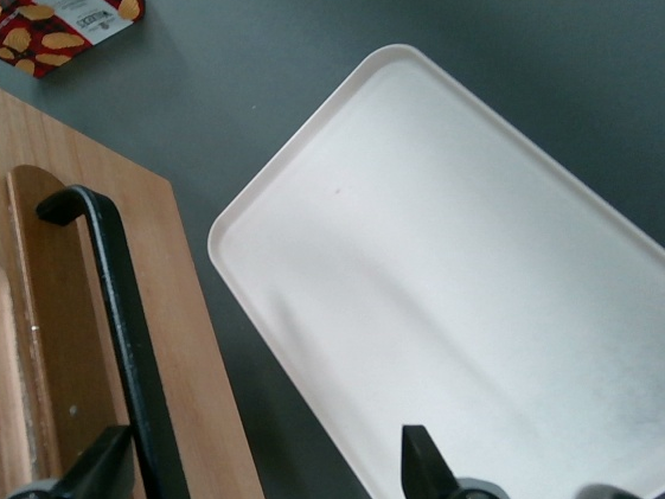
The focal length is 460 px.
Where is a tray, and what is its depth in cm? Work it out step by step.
Pixel: (464, 254)
Endpoints: (344, 457), (591, 191)
Size in the image = √((591 − 344)² + (457 − 191)²) = 363 px
Physical size ≈ 27.5 cm
Distance from the camera = focal length × physical size ÷ size in the image = 460 × 27.5 ÷ 363 = 34.8 cm
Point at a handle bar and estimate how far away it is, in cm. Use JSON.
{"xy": [126, 313], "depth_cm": 15.2}
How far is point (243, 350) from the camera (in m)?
0.434
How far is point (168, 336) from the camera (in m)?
0.217
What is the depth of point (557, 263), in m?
0.328
